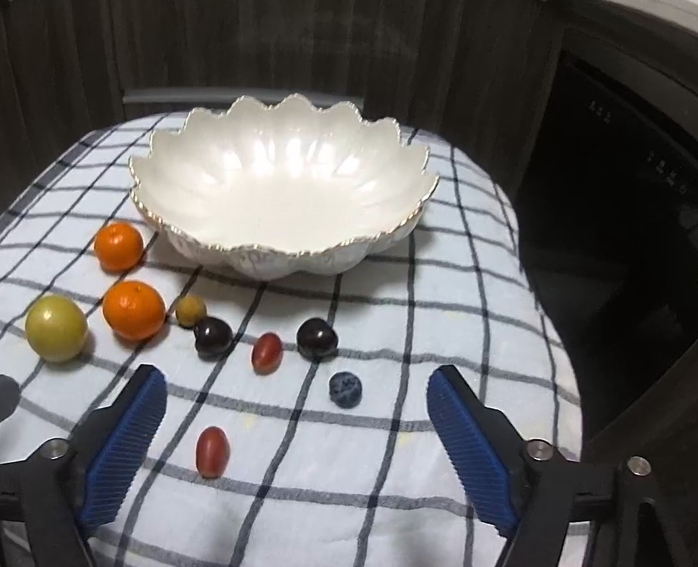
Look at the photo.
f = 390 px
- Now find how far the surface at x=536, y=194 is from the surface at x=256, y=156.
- ~640 mm
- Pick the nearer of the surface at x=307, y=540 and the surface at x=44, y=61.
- Going with the surface at x=307, y=540.
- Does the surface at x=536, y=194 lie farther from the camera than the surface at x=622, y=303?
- Yep
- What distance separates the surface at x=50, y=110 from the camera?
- The camera is 761 mm from the surface at x=50, y=110.
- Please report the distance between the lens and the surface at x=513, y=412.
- The surface at x=513, y=412 sits about 242 mm away.
